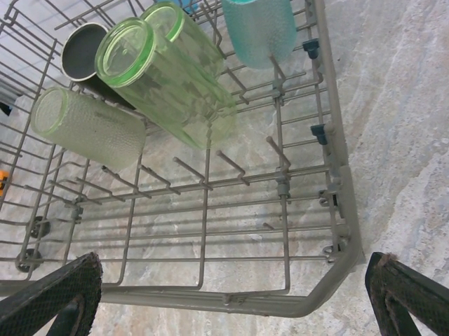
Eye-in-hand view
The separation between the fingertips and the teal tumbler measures 24.8 centimeters.
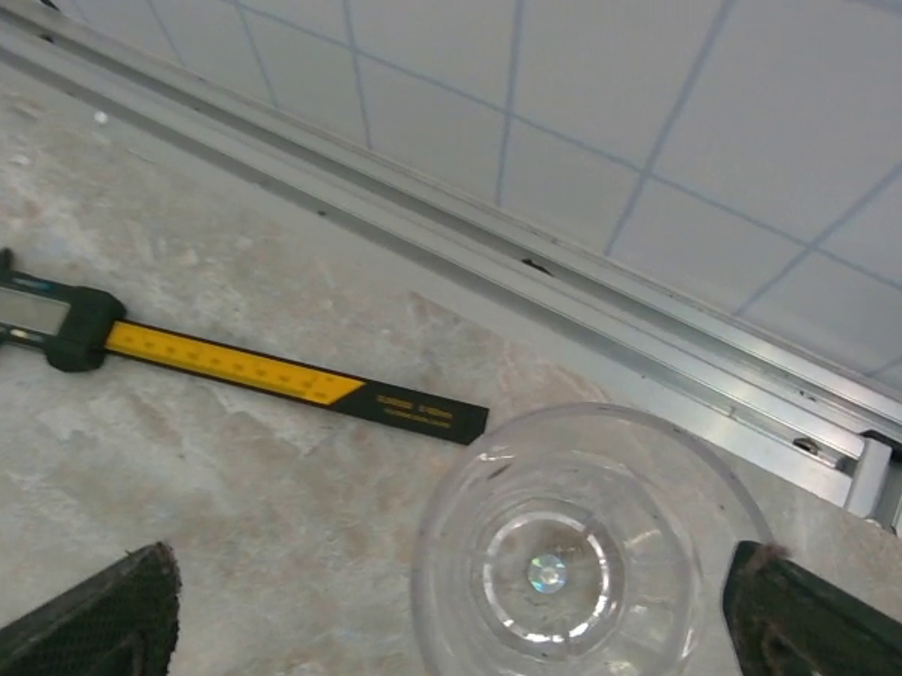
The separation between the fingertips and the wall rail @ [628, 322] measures 18.9 centimeters.
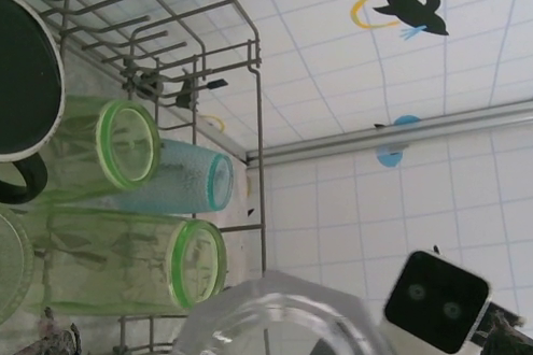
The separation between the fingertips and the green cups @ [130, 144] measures 24.1 centimeters.
